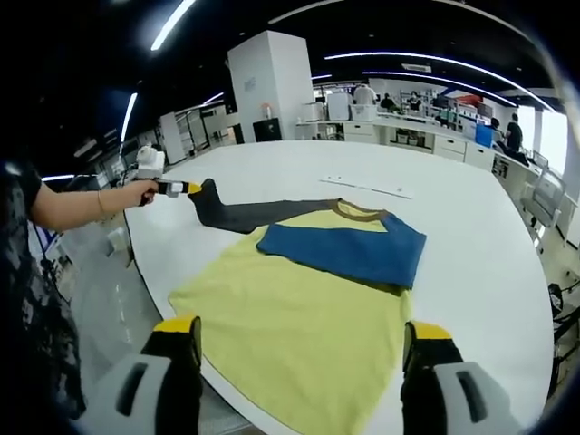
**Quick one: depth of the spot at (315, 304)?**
0.26 meters.

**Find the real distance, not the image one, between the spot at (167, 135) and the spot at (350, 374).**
6.19 meters.

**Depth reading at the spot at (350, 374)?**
0.17 meters.

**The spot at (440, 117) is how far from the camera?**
3.35 meters.

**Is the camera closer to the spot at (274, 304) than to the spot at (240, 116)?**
Yes.

